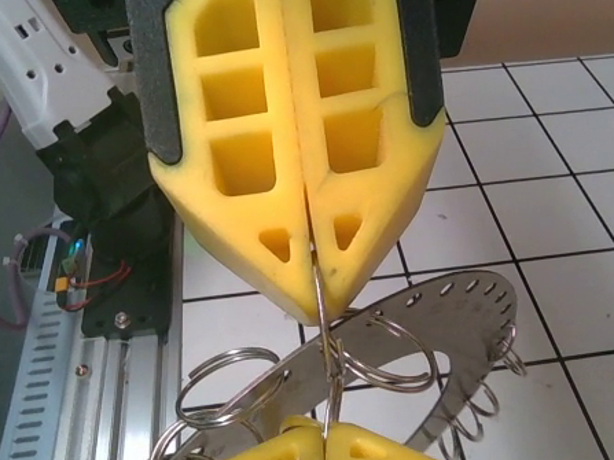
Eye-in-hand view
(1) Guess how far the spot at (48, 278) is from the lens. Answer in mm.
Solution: Approximately 488 mm.
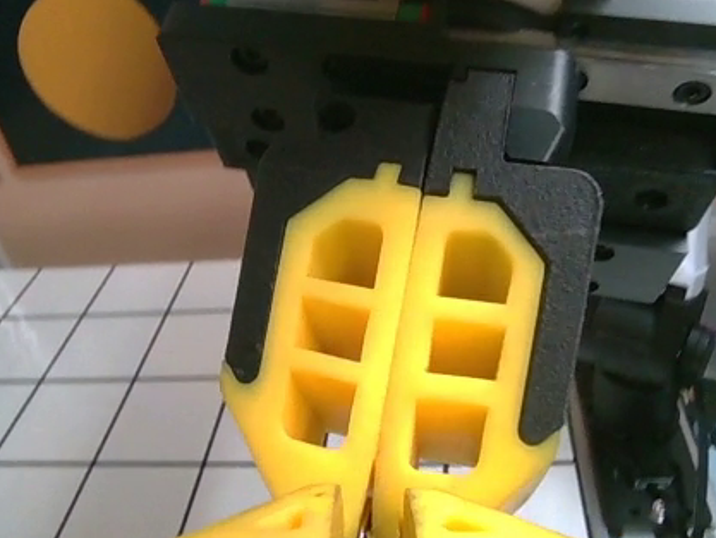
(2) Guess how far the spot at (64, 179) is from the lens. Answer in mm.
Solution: Approximately 848 mm.
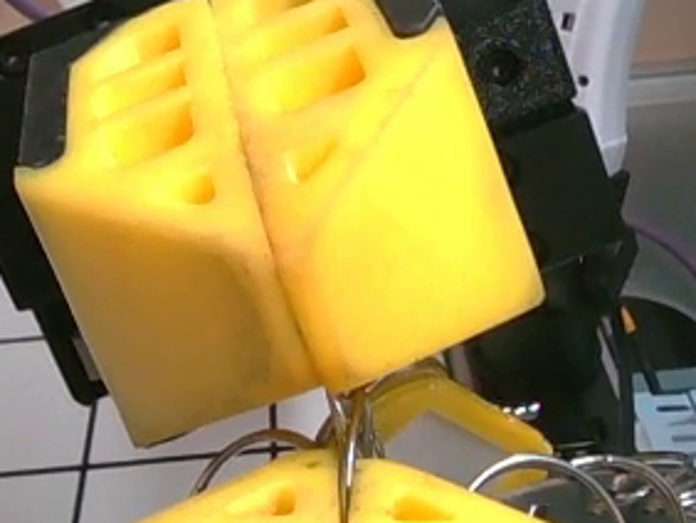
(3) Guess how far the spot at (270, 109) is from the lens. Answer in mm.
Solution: Approximately 100 mm.
